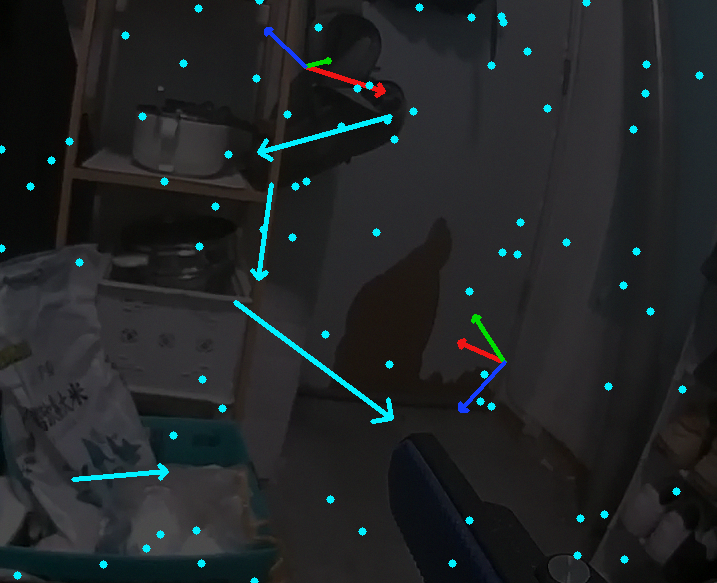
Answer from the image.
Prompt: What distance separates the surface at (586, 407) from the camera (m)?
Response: 1.75 metres.

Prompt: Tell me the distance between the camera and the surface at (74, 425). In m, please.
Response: 0.65 metres.

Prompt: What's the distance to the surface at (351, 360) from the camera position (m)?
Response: 1.88 metres.

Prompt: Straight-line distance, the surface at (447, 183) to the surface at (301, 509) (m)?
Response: 0.99 metres.

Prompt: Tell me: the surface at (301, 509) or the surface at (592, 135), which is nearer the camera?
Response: The surface at (301, 509).

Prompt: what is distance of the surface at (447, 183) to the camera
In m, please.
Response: 1.79 metres.

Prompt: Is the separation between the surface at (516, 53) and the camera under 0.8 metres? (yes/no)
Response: No.

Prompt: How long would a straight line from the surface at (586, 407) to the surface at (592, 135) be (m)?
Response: 0.78 metres.

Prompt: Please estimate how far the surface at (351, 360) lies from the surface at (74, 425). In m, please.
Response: 1.27 metres.

